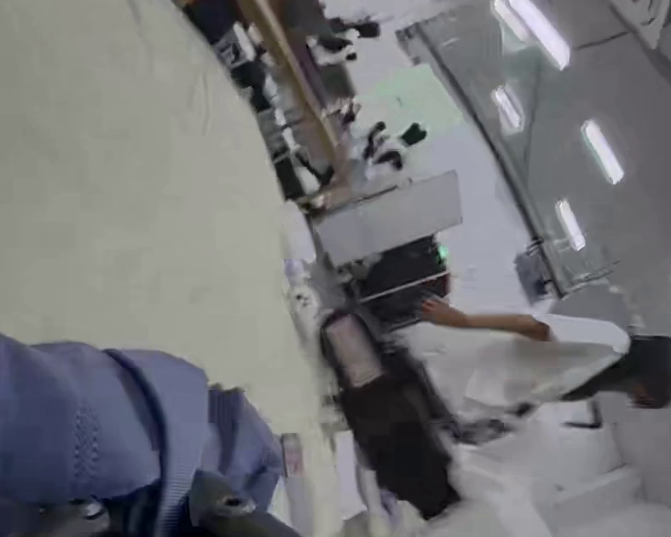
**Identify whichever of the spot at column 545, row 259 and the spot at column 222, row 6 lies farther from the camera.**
That would be the spot at column 545, row 259.

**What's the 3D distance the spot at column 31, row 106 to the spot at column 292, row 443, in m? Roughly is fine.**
I'd say 0.6 m.

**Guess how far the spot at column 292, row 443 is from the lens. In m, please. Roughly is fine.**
The spot at column 292, row 443 sits about 0.7 m away.

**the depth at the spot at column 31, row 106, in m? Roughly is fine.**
Around 0.3 m.

